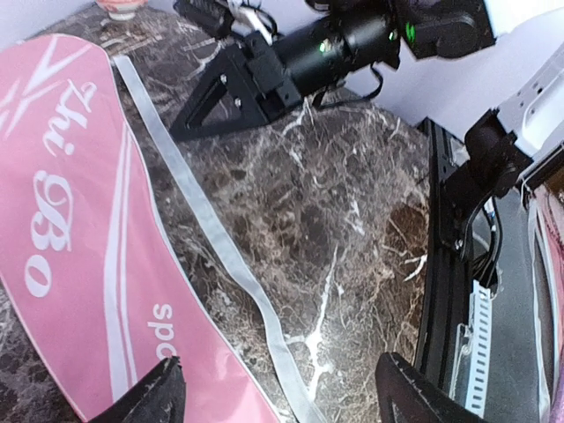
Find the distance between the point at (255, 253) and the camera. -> 0.268 m
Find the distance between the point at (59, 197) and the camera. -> 0.211 m
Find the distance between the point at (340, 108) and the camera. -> 0.438 m
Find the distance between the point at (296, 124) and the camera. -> 0.382 m
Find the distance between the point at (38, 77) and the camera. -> 0.269 m
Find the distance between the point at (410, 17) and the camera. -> 0.176 m
